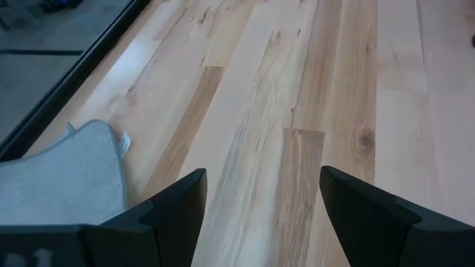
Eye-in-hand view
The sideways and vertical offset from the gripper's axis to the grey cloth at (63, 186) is 0.192 meters to the left and 0.077 meters down.
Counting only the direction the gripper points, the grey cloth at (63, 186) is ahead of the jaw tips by 0.115 meters.
